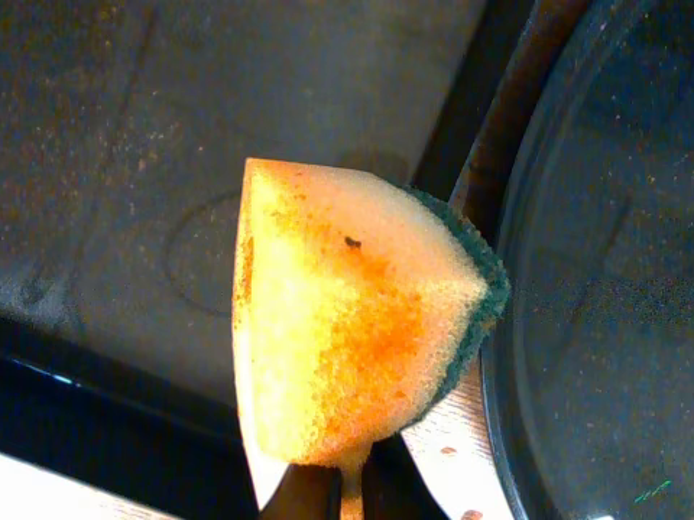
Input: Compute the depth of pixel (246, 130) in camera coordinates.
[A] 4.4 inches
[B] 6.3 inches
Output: B
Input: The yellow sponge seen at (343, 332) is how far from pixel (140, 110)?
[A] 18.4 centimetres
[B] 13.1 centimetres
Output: B
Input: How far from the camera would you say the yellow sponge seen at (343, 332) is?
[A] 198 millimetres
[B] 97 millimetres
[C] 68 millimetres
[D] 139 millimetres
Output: C
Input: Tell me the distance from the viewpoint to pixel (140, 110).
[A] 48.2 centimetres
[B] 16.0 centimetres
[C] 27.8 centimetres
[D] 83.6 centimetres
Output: B
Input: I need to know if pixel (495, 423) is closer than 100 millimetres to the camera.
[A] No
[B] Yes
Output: A
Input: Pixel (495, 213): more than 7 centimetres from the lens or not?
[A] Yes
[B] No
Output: A
